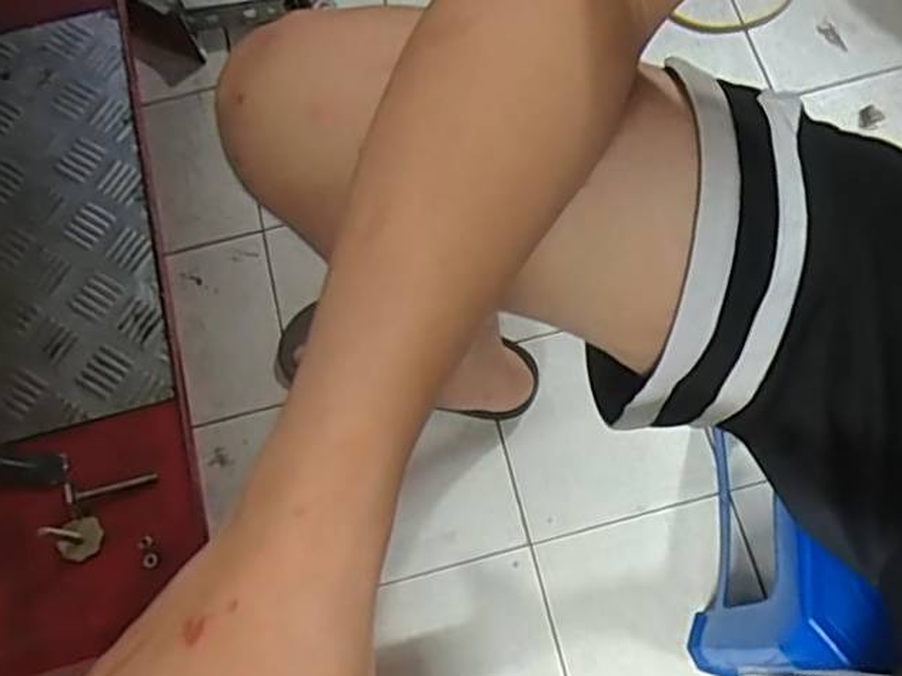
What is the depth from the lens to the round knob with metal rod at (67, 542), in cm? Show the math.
Edge pixels: (37, 534), (105, 535)
Physical size parallel to the image plane ≈ 5.0 cm
Size in pixels = sqrt((105 - 37)^2 + (535 - 534)^2) = 68 px
Focal length ≈ 790 px
Depth = focal length * physical size / size in pixels = 790 * 5.0 / 68 = 58.1 cm
